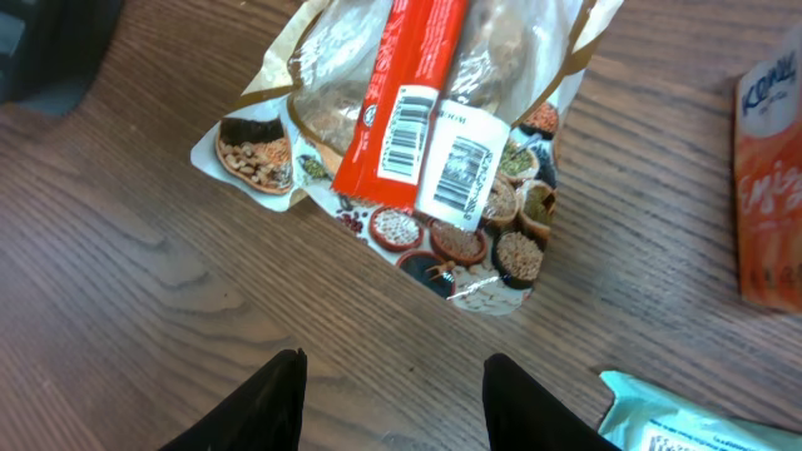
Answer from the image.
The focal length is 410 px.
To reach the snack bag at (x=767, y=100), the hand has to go right.
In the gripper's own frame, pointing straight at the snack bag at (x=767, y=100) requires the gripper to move up.
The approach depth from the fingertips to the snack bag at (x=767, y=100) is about 50mm.
